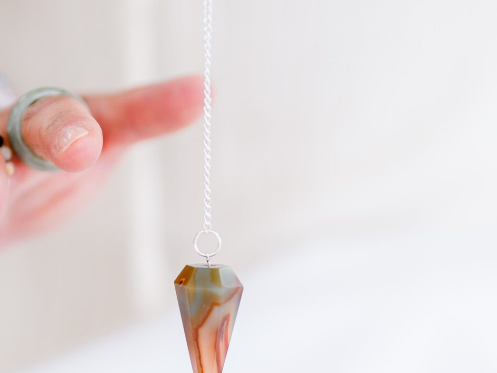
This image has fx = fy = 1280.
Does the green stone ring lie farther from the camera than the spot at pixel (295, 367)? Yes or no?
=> no
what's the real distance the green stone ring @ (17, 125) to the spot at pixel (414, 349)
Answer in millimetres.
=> Just about 175 mm.
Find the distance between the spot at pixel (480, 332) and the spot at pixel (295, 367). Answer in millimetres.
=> Straight line: 73 mm.
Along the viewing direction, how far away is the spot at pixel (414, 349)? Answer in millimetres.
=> I'd say 483 mm.
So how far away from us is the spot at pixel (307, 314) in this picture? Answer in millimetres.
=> About 496 mm from the camera.
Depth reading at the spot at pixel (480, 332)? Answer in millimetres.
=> The spot at pixel (480, 332) sits about 488 mm away.
